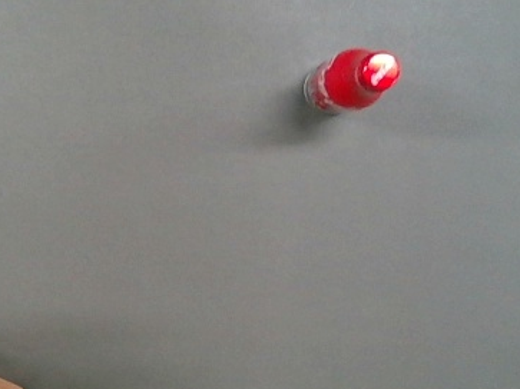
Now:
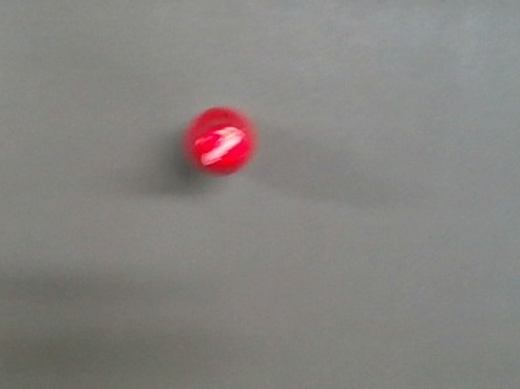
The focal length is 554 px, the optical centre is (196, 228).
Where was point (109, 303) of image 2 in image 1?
[241, 250]
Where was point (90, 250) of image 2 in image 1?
[222, 202]
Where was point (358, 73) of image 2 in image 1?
[451, 17]
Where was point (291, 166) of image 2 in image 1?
[397, 107]
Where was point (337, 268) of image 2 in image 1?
[445, 196]
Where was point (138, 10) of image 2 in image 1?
out of view
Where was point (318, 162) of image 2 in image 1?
[421, 101]
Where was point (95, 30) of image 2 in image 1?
[214, 2]
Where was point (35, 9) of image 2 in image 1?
out of view
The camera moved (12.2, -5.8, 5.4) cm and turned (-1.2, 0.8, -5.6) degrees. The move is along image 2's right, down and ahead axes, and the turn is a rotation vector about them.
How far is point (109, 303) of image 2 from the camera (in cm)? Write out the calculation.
In image 1: (241, 250)
Lens distortion: small
With the camera's turn undone = (241, 250) rotated by (1.2, -0.8, 5.6) degrees = (231, 242)
Shift in x = 231 - 109 = 122 px
Pixels from centre = 231 - 196 = 35 px
Depth = (focal length · move right - pixels from centre · move ahead) / shift = (554 · 12.2 - 35 · 5.4) / 122 = (6758.8 - 189) / 122 = 6569.8 / 122 = 53.9 cm
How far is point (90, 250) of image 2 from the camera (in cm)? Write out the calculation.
In image 1: (222, 202)
Lens distortion: small
With the camera's turn undone = (222, 202) rotated by (1.2, -0.8, 5.6) degrees = (217, 193)
Shift in x = 217 - 90 = 127 px
Pixels from centre = 217 - 196 = 21 px
Depth = (focal length · move right - pixels from centre · move ahead) / shift = (554 · 12.2 - 21 · 5.4) / 127 = (6758.8 - 113.4) / 127 = 6645.4 / 127 = 52.3 cm
